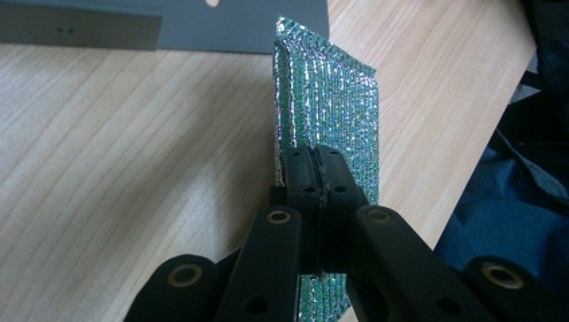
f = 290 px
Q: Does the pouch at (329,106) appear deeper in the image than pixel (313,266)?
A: yes
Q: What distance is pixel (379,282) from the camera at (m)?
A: around 0.060 m
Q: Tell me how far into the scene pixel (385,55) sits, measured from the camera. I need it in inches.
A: around 8.1 in
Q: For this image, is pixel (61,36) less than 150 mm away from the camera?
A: yes
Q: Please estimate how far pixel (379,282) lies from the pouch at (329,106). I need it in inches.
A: around 3.7 in
